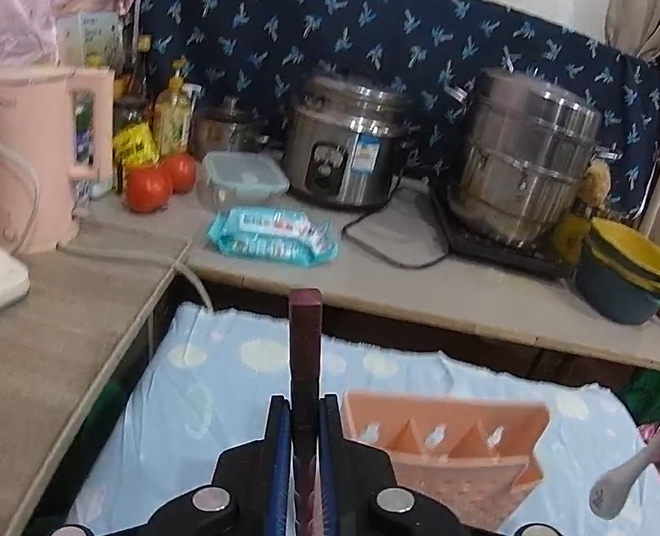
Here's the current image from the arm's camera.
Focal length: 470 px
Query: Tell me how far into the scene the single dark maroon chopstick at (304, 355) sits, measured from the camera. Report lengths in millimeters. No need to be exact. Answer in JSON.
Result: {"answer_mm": 107}
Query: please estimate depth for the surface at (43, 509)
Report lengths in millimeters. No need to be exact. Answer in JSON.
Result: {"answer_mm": 308}
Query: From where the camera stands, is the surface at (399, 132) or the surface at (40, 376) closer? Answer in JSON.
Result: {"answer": "surface at (40, 376)"}
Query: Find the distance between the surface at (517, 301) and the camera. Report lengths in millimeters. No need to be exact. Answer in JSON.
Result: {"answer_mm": 796}
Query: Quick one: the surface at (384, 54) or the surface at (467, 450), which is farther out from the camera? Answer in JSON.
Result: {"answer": "surface at (384, 54)"}
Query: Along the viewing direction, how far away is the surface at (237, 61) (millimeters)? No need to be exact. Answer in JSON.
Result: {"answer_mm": 1103}
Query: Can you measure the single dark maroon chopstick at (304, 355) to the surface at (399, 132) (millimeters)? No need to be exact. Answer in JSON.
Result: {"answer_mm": 886}
